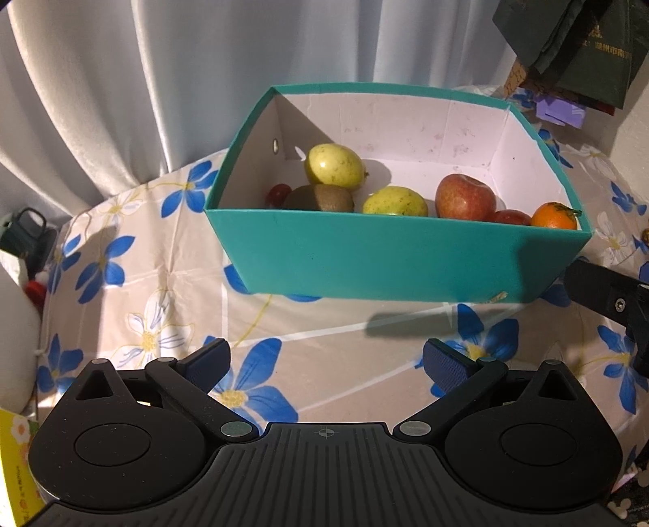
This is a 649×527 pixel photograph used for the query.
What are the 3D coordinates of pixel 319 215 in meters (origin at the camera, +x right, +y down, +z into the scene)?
(-0.003, -0.031, 0.179)

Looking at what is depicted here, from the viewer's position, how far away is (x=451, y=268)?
209 mm

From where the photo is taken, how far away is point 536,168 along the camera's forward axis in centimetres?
24.1

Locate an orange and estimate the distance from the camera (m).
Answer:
[555, 217], 0.174 m

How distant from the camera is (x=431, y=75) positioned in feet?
1.44

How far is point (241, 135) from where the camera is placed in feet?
0.80

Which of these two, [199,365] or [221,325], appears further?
[221,325]

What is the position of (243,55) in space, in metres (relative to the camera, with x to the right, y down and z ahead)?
(-0.107, -0.280, 0.318)

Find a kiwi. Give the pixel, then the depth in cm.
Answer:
[325,199], 28.4 cm

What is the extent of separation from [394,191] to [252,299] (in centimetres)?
16.0

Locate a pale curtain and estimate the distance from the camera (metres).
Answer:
[122, 81], 0.257 metres

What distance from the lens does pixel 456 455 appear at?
4.9cm

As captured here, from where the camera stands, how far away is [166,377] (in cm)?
8.1

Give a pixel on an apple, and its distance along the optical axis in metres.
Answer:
(465, 197), 0.254 metres

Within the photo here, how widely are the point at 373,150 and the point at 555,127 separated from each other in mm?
427

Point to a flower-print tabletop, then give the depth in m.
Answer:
[162, 308], 0.270 m

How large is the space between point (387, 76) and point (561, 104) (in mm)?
294

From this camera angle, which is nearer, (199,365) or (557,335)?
(199,365)

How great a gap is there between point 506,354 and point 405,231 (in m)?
0.15

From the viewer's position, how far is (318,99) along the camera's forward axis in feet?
1.01

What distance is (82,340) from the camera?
0.25 meters

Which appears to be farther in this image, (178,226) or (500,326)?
(178,226)

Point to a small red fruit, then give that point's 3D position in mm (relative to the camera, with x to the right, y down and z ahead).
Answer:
(279, 193), at (-49, -79, 319)
